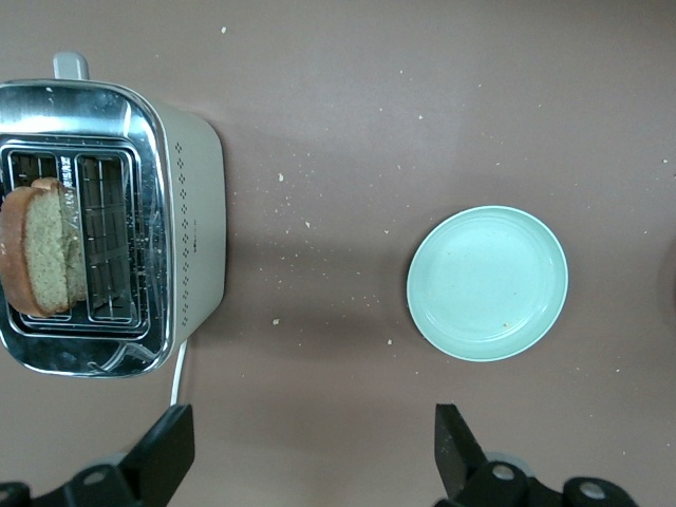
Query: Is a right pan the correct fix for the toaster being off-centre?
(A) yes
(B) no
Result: B
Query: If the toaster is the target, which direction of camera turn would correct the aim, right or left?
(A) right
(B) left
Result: B
